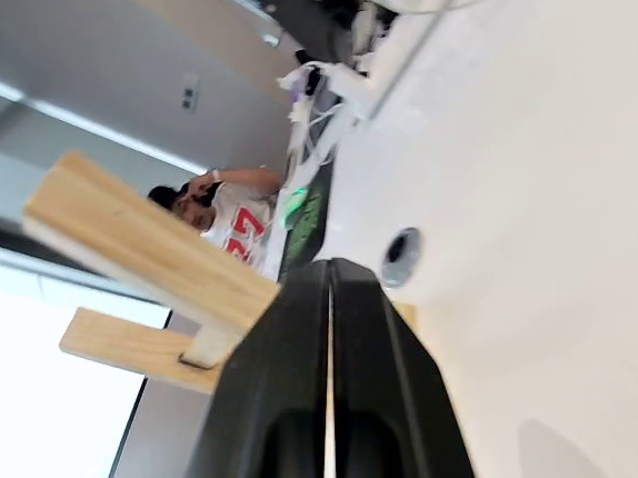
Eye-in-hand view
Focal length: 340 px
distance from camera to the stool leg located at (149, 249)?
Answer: About 16.4 centimeters
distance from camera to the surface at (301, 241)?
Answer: About 65.3 centimeters
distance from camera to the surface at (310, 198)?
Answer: About 71.2 centimeters
